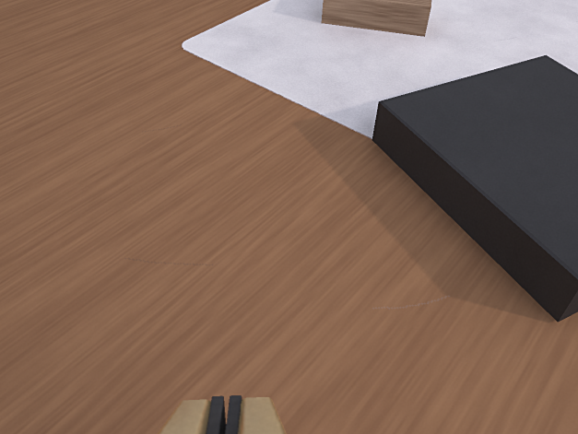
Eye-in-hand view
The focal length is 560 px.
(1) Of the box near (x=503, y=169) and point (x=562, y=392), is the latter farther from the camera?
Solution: No.
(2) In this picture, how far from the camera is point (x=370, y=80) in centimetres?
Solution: Its depth is about 29.7 cm.
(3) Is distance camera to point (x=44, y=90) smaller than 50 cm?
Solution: Yes.
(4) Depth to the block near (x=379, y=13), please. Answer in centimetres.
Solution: Close to 33.2 cm.
